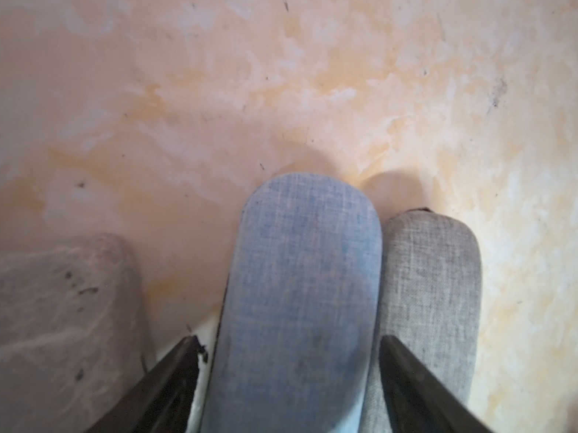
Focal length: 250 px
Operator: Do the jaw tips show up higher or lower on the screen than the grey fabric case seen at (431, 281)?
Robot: lower
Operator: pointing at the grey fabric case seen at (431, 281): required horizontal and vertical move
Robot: right 6.4 cm and up 1.3 cm
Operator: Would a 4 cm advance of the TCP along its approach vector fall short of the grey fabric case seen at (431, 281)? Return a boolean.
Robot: false
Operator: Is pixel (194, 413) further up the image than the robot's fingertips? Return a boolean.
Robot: false
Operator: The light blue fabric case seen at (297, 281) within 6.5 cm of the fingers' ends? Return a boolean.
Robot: true
